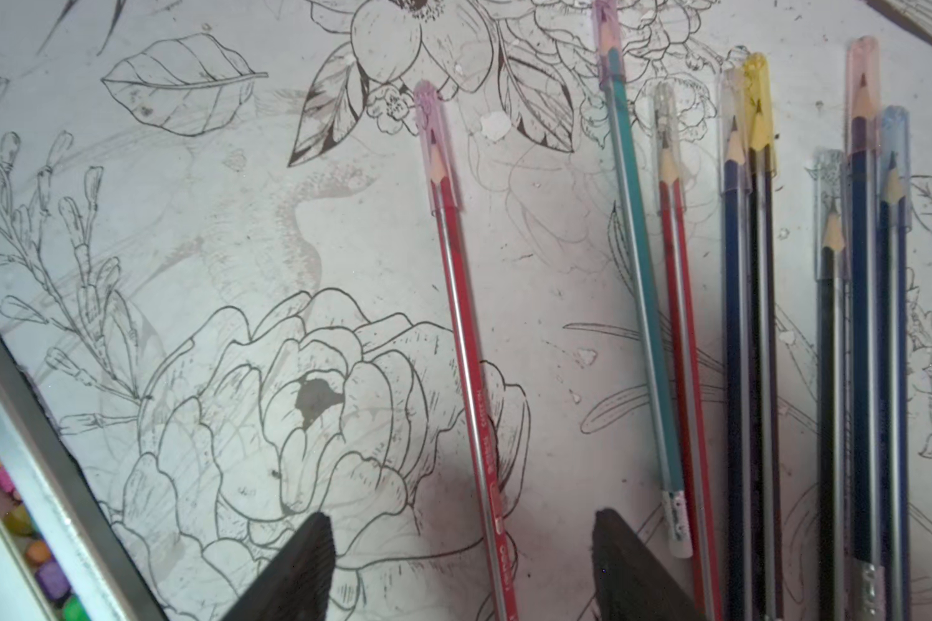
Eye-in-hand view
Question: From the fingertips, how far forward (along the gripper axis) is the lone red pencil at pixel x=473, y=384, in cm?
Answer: 5.5

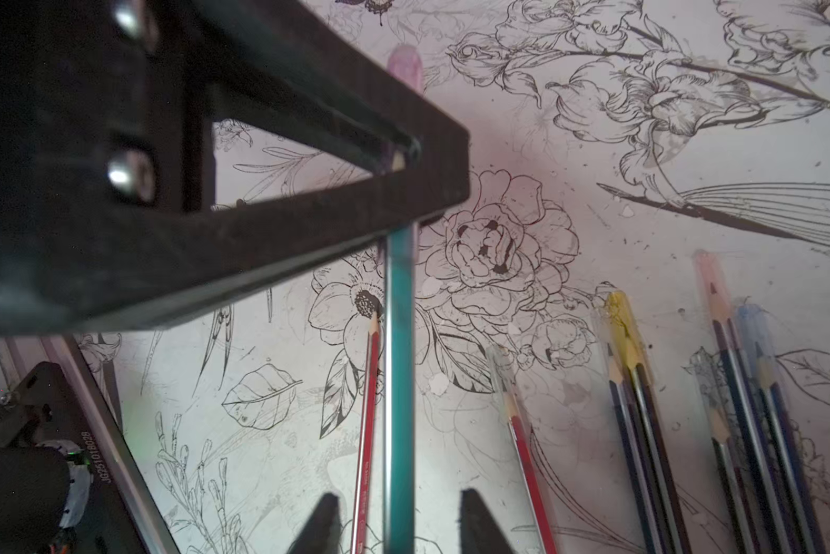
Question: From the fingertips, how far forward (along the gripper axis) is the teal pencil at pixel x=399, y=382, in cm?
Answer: 1.6

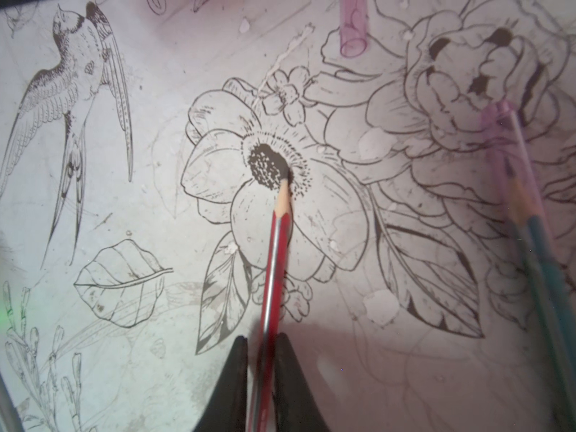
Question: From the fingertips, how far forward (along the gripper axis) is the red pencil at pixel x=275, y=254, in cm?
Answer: 1.9

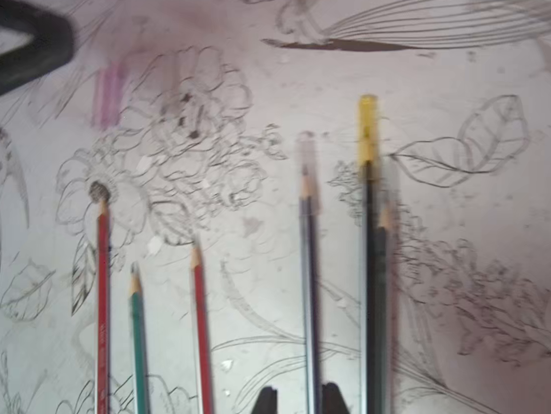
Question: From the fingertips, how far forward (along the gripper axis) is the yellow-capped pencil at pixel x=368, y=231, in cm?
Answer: 9.5

